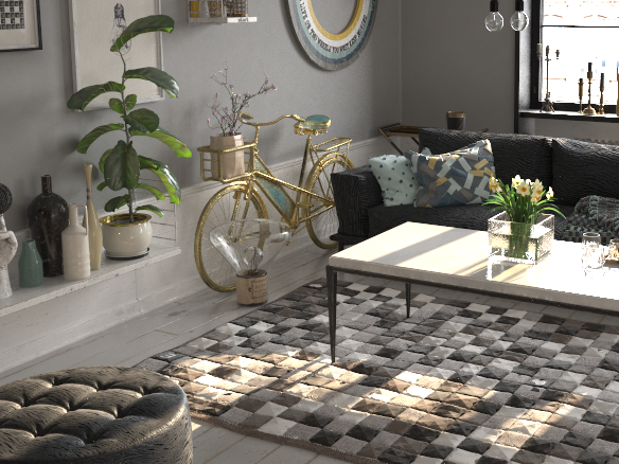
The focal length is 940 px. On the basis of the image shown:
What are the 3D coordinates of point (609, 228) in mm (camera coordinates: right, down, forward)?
(1541, -14, 4728)

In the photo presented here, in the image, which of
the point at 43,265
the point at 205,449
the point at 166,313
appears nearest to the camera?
the point at 205,449

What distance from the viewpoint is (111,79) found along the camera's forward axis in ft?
15.1

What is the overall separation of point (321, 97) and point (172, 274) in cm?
169

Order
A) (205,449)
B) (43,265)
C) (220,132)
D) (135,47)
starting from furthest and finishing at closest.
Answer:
1. (220,132)
2. (135,47)
3. (43,265)
4. (205,449)

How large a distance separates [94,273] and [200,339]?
23.2 inches

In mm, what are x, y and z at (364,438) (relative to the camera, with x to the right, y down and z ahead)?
(203, 748, 3513)

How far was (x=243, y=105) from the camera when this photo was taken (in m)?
5.50

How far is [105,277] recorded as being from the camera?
4366mm

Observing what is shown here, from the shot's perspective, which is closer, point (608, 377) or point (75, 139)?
point (608, 377)

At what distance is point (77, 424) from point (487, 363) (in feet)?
6.18

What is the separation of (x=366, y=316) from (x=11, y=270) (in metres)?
1.69

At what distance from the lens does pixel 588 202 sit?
493cm

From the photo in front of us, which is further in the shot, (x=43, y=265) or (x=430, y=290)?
(x=430, y=290)

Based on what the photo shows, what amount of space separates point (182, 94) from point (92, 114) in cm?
64

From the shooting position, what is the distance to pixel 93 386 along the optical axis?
3280 millimetres

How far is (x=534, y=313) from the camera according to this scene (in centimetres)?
473

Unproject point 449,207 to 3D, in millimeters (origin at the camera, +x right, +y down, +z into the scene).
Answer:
(807, -142, 5364)

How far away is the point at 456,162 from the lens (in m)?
5.41

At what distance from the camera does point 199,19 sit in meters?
4.97

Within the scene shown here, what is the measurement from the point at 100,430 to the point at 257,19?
317cm

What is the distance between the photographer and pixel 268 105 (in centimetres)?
570

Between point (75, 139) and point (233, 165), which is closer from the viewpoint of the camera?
point (75, 139)
